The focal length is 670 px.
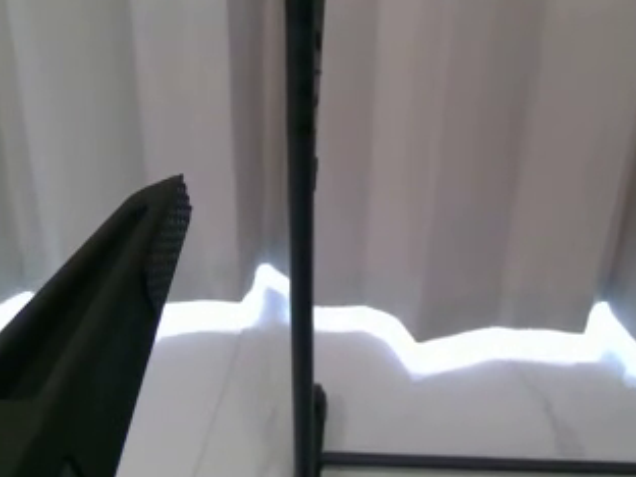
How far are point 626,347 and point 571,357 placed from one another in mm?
97

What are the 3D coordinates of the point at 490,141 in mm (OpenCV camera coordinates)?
(249, -140, 940)

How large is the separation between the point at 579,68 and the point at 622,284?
0.386 meters

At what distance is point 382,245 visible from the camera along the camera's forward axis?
104.3cm

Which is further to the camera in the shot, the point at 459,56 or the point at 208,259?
the point at 208,259

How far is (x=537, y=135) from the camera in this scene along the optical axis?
0.930 m

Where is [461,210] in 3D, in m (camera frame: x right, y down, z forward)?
(0.219, -0.041, 0.996)

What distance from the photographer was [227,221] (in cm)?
106.0

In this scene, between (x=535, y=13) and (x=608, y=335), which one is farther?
(x=608, y=335)

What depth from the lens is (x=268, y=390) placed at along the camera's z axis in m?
1.037

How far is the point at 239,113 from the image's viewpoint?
38.21 inches

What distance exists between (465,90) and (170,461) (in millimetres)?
646

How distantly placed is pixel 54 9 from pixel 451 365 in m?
0.784

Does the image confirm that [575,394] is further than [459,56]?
Yes

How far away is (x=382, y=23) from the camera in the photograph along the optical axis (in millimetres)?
877

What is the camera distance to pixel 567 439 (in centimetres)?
97.6

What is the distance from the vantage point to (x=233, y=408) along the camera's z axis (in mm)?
1002

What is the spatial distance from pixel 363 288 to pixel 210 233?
10.19 inches

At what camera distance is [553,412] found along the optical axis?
1.012 meters

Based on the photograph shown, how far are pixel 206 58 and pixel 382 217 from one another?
34.4cm

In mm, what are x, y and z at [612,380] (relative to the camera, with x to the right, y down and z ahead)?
(486, 235, 1063)
